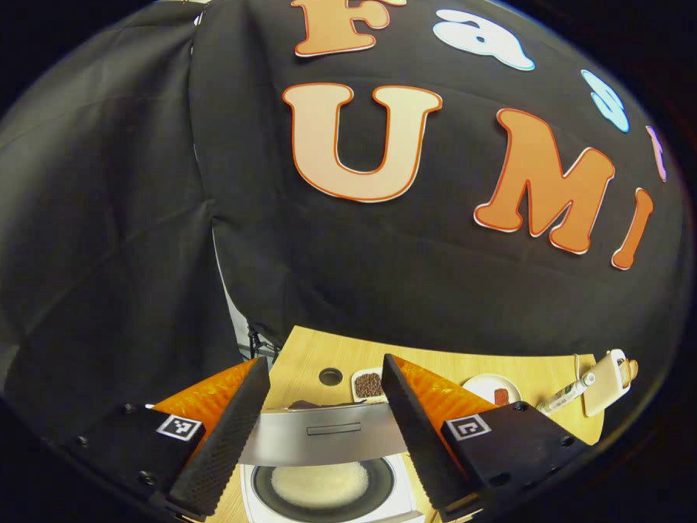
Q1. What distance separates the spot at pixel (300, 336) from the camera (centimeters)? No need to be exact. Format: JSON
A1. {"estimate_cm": 63}

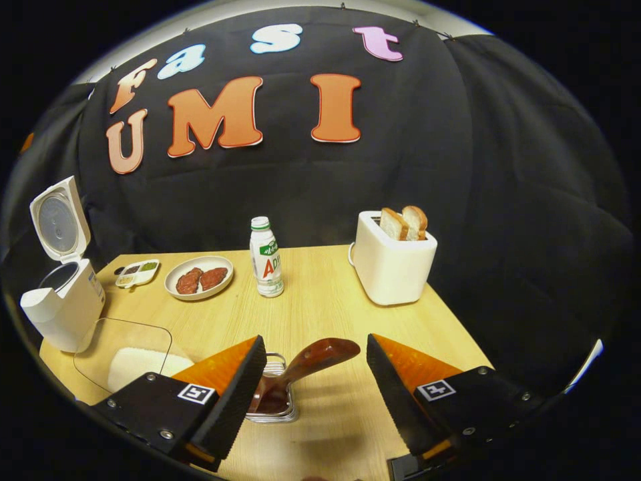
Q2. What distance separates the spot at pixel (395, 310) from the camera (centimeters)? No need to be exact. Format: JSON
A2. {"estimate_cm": 41}

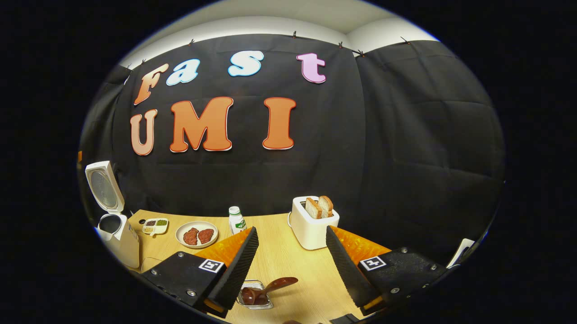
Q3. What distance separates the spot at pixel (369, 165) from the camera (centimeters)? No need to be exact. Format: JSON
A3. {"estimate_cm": 82}

